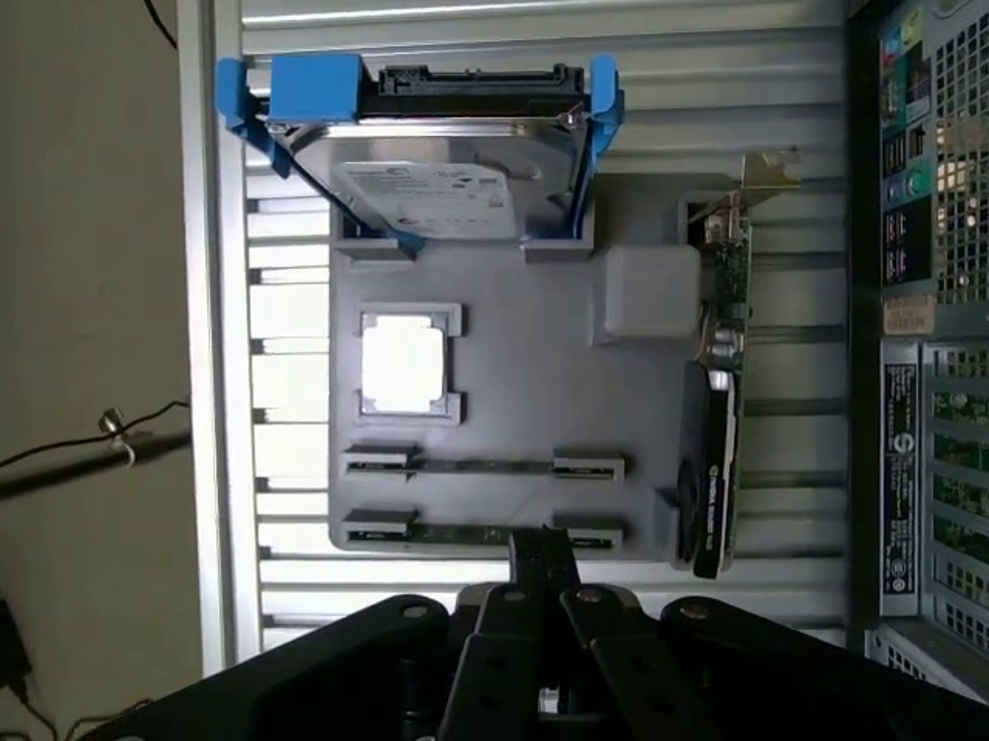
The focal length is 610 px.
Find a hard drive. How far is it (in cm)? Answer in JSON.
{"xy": [450, 192], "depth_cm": 23.9}
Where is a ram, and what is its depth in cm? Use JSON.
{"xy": [456, 534], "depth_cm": 31.9}
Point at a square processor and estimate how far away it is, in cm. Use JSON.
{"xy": [410, 366], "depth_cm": 31.7}
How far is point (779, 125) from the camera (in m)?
0.321
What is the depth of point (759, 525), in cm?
33.0
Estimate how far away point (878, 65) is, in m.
0.298
